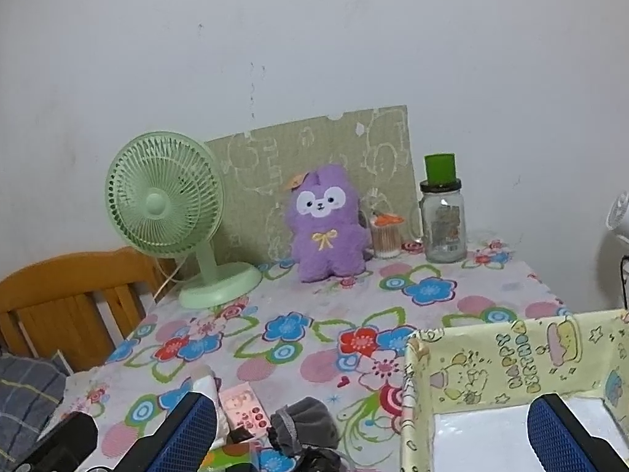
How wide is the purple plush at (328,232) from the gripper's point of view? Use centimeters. 12.6 cm
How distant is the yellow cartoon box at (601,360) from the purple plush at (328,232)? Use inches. 19.0 in
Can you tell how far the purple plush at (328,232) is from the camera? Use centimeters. 64.8 cm
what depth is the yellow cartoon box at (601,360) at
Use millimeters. 286 mm
